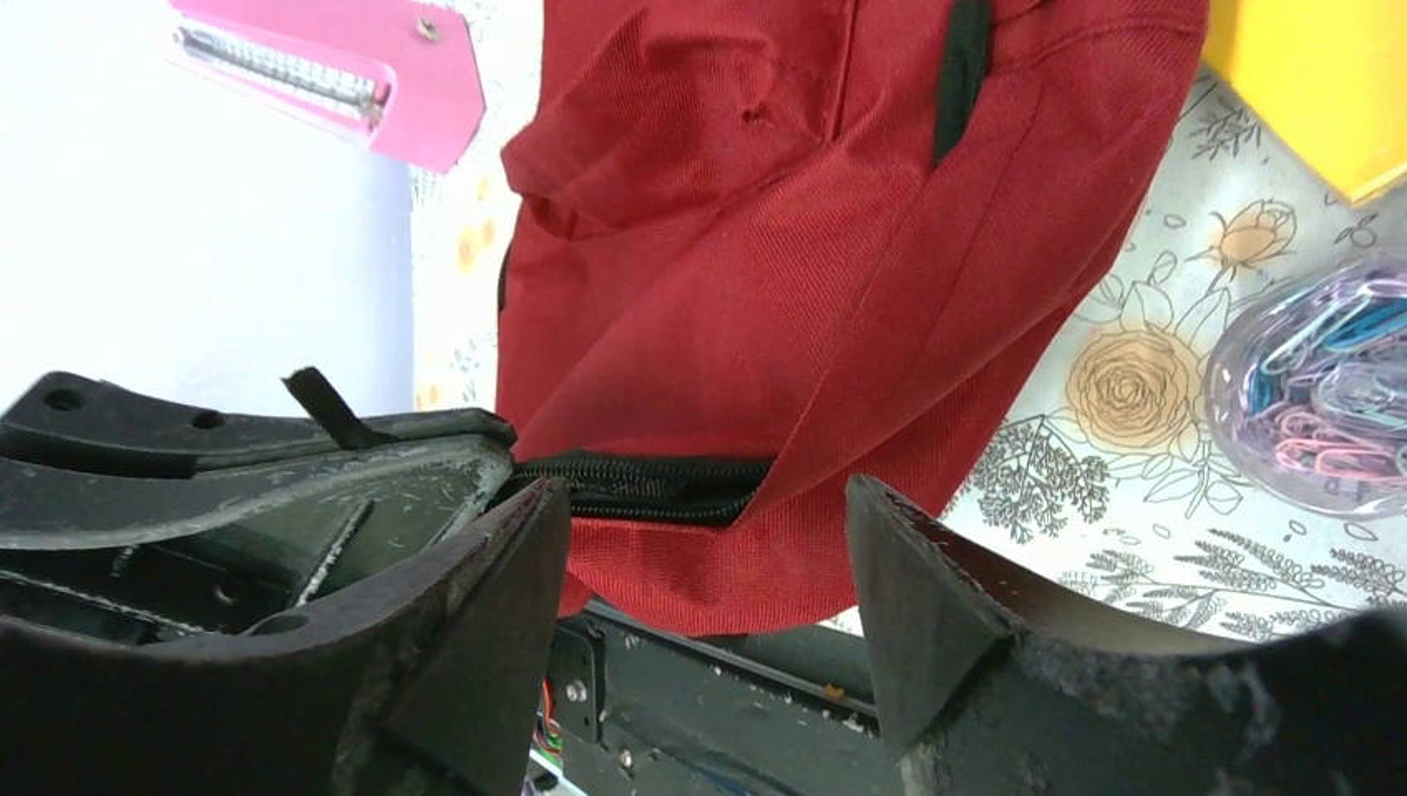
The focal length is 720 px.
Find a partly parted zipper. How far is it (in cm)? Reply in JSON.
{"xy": [681, 490], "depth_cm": 17.6}
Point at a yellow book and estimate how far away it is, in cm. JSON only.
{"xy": [1306, 57], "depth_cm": 17.4}
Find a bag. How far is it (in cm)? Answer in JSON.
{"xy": [833, 181], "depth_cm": 19.4}
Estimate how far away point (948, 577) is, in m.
0.090
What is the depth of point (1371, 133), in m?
0.167
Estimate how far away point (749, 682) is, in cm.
36.5
